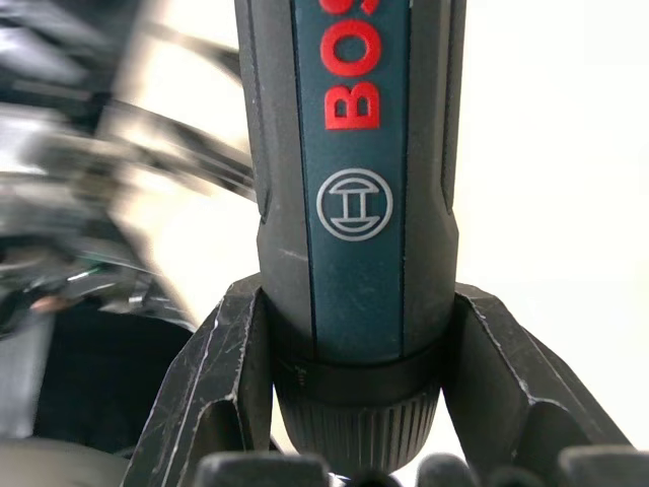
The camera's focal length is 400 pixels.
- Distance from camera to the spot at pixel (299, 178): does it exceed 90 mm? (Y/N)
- N
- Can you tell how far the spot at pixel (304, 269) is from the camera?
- Roughly 67 mm
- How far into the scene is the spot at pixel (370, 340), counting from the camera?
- Roughly 69 mm
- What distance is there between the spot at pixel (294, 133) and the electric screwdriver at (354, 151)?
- Roughly 10 mm
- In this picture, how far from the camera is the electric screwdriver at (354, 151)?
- Roughly 61 mm
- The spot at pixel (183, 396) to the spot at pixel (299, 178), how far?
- Roughly 37 mm
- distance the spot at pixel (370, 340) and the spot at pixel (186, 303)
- Roughly 354 mm
